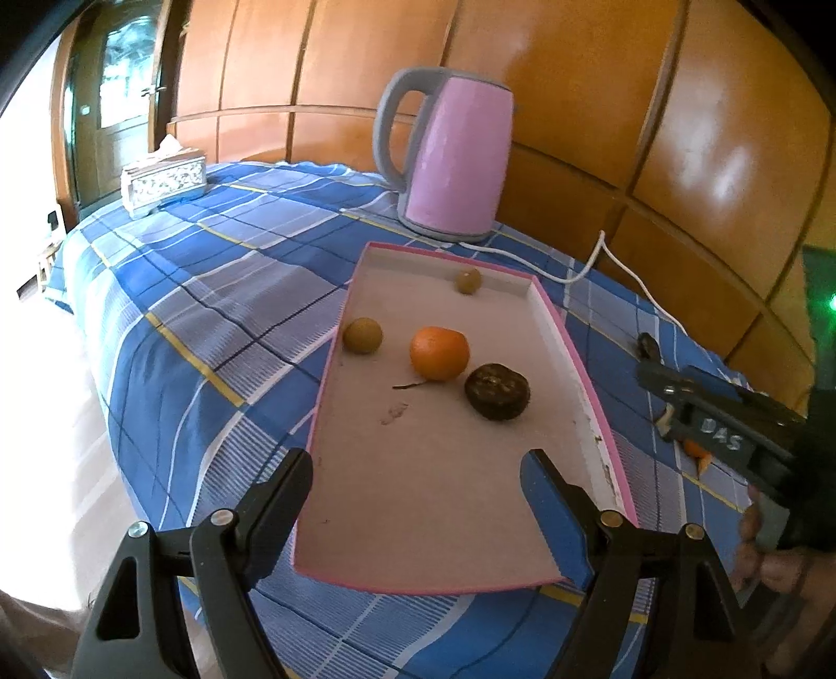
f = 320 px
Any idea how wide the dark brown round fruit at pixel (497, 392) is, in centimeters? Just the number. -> 4.6
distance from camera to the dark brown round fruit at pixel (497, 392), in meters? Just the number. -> 0.206
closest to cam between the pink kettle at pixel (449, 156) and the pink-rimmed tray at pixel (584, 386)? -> pink-rimmed tray
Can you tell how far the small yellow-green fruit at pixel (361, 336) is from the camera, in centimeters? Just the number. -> 22.7
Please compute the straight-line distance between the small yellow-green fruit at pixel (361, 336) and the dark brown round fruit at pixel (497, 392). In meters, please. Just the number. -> 0.102
